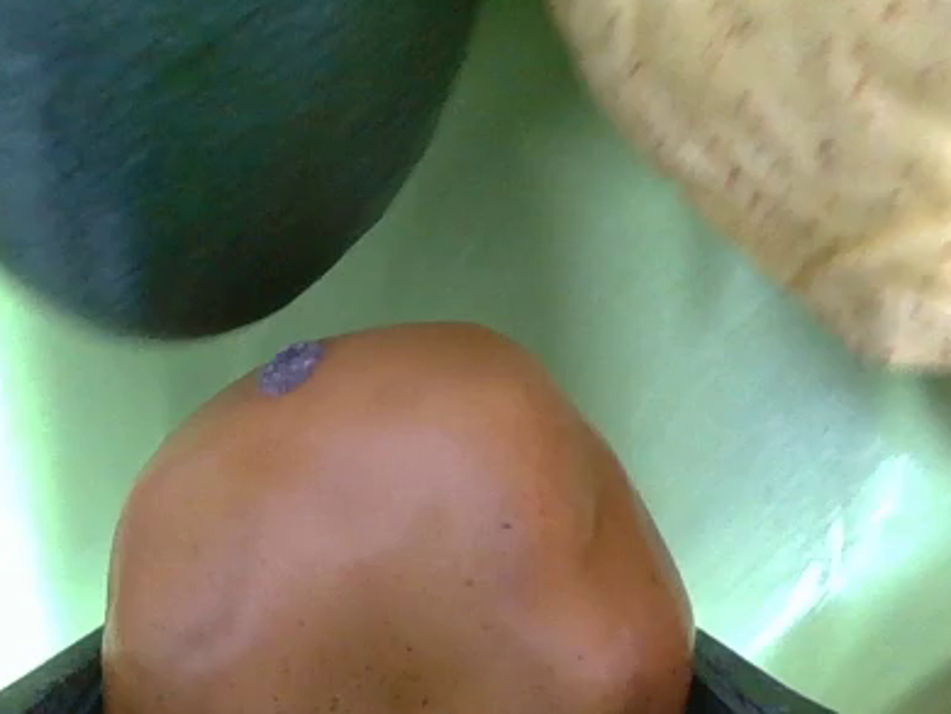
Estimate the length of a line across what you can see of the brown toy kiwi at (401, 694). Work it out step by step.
Actual size ≈ 6.0 cm
Edges: (103, 694), (686, 694)
Apparent size = 686 − 103 = 583 px
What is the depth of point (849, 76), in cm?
7.5
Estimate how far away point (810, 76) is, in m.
0.076
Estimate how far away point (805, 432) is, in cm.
14.4
